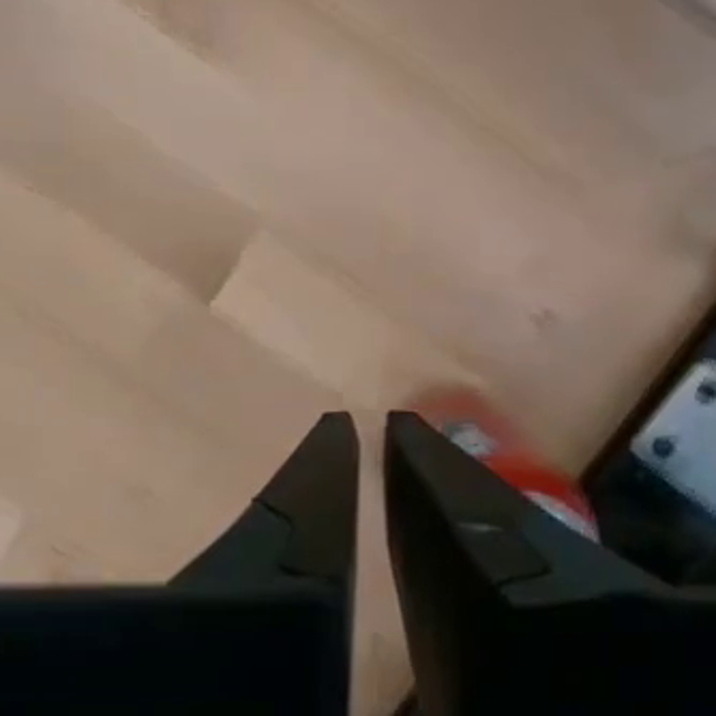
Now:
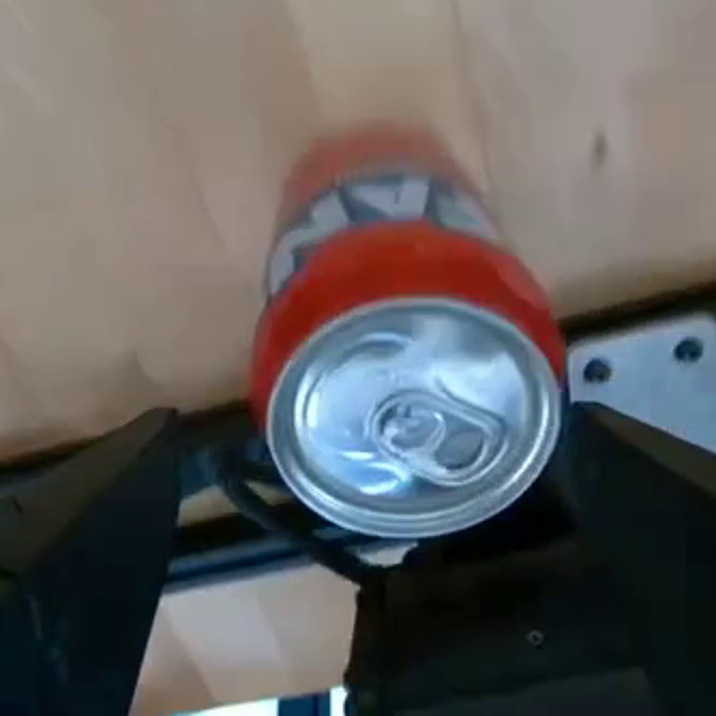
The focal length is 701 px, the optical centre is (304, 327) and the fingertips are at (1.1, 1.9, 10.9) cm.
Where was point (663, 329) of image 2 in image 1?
[682, 388]
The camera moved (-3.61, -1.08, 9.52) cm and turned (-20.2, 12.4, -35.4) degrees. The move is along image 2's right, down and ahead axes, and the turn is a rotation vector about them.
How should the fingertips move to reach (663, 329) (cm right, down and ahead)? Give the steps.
In image 1: (682, 388)
Lens distortion: small
With the camera's turn undone = (682, 388) rotated by (20.2, -12.4, 35.4) degrees = (484, 305)
Disparity in x = 484 - 663 = -179 px
Pixels from centre = 484 - 304 = 180 px
Depth = (focal length * move right - pixels from centre * move ahead) / disparity = (701 * (-3.61) - 180 * 9.52) / (-179) = (-2530.61 - 1713.6) / (-179) = -4244.21 / (-179) = 23.7 cm
Right of the camera: about 12.3 cm
Down from the camera: about 0.1 cm
From the fingertips = (right, down, depth) - fingertips = (12.3, 0.1, 23.7) - (1.1, 1.9, 10.9) = (11.2, -1.8, 12.8) cm
Between the fingers? no
